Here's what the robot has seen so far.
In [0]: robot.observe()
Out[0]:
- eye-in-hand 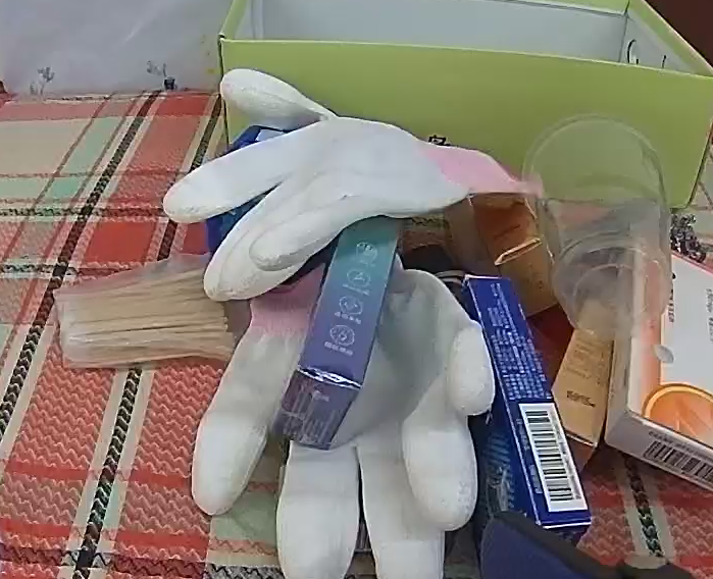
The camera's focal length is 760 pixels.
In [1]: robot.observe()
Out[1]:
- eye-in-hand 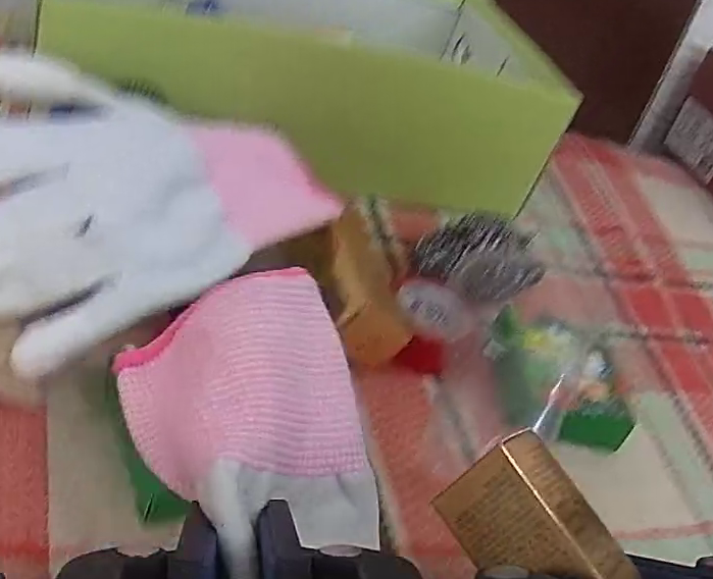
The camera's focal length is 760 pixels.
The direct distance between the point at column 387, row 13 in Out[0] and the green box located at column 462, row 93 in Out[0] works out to 15.9 cm.
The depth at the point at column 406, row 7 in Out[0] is 51.0 cm.
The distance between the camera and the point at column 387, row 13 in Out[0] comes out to 51.3 cm.
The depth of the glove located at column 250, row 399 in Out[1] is 15.7 cm.
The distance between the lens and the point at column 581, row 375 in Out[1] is 33.8 cm.
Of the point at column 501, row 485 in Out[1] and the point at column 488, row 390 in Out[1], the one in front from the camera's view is the point at column 501, row 485 in Out[1].
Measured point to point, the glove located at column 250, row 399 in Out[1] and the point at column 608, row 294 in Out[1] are 33.5 cm apart.
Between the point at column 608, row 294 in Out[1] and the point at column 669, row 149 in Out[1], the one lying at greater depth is the point at column 669, row 149 in Out[1].
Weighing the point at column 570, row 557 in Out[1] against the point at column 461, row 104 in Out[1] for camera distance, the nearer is the point at column 570, row 557 in Out[1].
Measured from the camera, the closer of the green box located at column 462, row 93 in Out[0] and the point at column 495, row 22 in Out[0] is the green box located at column 462, row 93 in Out[0].
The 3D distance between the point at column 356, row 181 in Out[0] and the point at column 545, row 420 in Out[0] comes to 11.4 cm.
